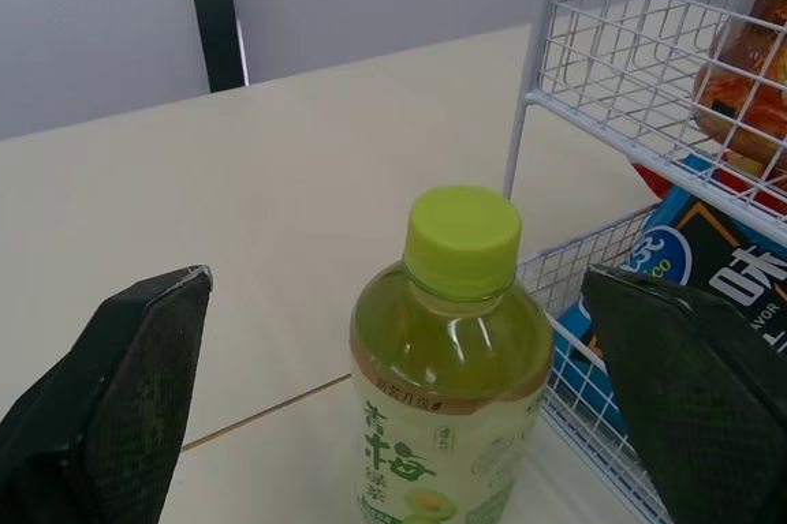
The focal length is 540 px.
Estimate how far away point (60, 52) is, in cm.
60.8
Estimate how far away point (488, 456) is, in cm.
16.5
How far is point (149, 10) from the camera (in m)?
0.632
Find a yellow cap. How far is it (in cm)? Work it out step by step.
Position in the image: (463, 227)
Edge pixels: (455, 298), (469, 186)
Size in pixels = sqrt((469 - 455)^2 + (298 - 186)^2) = 113 px
Real size ≈ 3.1 cm
Distance from the camera = focal length * real size / size in pixels = 540 * 3.1 / 113 = 14.8 cm
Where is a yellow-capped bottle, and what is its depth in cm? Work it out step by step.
Position in the image: (451, 343)
Edge pixels: (353, 371), (548, 371)
Size in pixels = 548 - 353 = 195 px
Real size ≈ 5.7 cm
Distance from the camera = focal length * real size / size in pixels = 540 * 5.7 / 195 = 15.8 cm
